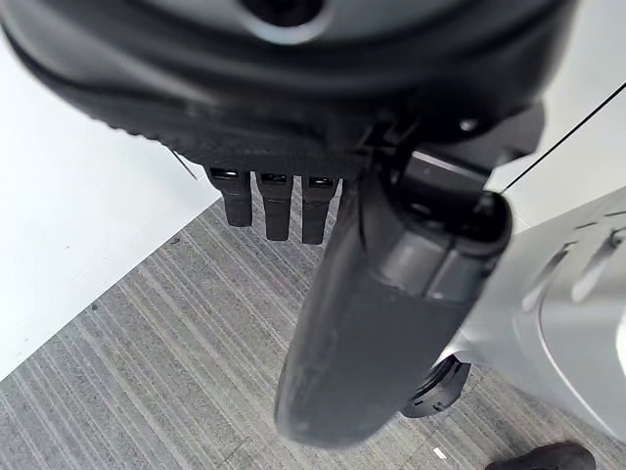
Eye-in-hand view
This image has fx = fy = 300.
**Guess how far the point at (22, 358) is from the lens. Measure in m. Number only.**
0.659

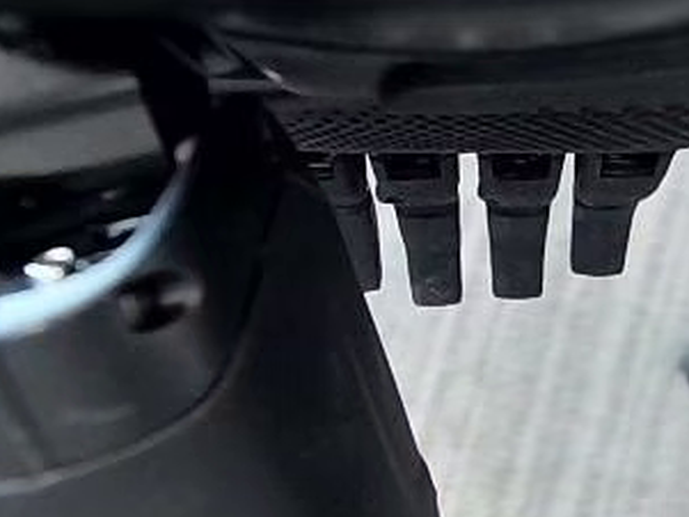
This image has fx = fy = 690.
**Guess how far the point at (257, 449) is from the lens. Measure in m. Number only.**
0.065

